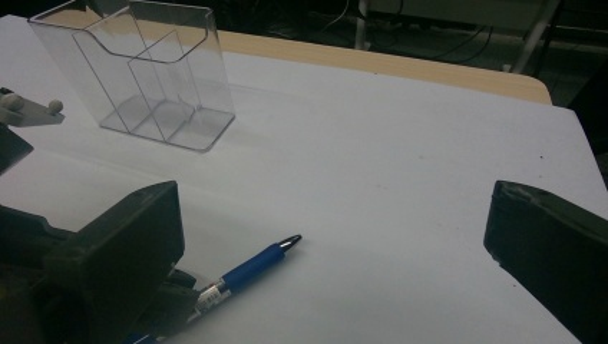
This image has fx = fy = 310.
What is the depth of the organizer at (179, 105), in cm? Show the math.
True size ≈ 13.4 cm
Edge pixels: (57, 63), (227, 82)
Size in pixels = √((227 - 57)² + (82 - 63)²) = 171 px
Depth = focal length · true size / size in pixels = 310 · 13.4 / 171 = 24.3 cm
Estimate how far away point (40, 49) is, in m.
0.42
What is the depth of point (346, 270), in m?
0.20
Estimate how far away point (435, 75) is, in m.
0.39
